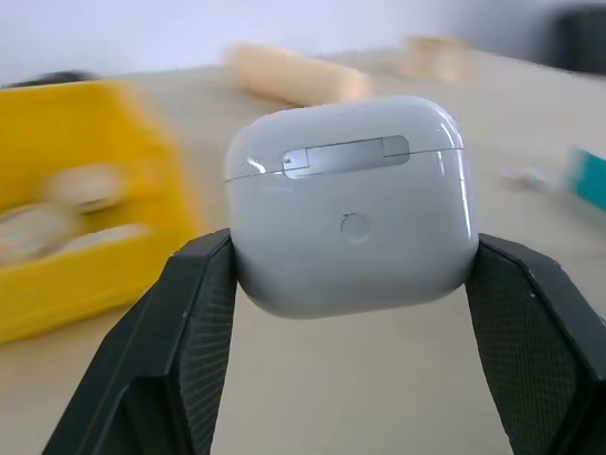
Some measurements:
Would the point at <300, 313> be farther from the viewpoint than the point at <65, 184>?
Answer: no
Would the point at <296, 129> be farther from the viewpoint than the point at <30, 239>?
Answer: no
The point at <509, 402> — depth?
Answer: 75 millimetres
What's the depth to the point at <422, 272>?
Answer: 90 millimetres
Estimate the camera's range to the point at <204, 299>.
Answer: 74 millimetres
